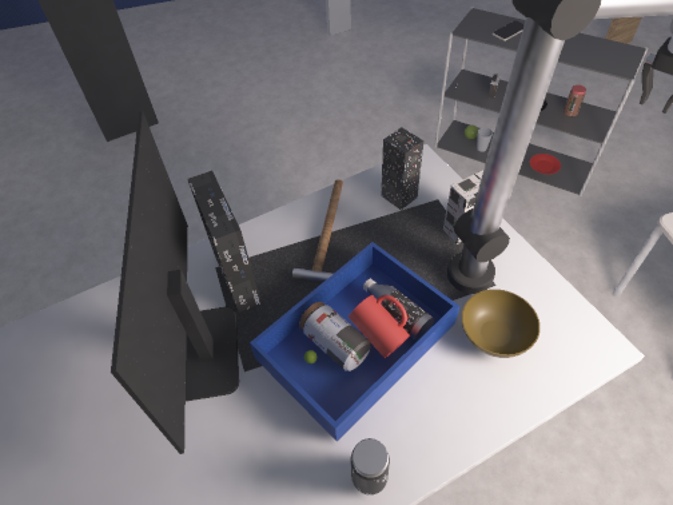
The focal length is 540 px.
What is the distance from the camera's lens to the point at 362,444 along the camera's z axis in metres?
0.96

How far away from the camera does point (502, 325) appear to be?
1.23 metres

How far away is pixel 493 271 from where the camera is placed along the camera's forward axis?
1.28 m

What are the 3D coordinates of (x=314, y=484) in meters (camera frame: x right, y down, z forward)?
(-0.042, 0.446, 1.038)

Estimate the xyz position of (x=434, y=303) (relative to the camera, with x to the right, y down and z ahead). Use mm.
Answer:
(224, 118, 1235)

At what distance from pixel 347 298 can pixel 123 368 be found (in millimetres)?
657

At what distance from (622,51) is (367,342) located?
70.43 inches

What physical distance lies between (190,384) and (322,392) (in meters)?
0.29

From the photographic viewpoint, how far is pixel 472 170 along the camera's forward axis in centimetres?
268.2

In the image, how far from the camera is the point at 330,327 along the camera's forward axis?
1.15 meters

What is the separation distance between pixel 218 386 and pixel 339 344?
27.9 cm

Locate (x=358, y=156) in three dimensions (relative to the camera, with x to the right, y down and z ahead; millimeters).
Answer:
(114, -490, 2774)

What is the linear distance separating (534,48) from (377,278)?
0.66 m

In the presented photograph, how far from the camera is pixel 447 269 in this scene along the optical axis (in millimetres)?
1309

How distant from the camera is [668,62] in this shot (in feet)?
3.26

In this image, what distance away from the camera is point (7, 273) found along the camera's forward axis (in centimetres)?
240.3

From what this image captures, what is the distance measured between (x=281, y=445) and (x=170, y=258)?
43.4cm

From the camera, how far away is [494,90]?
2478 millimetres
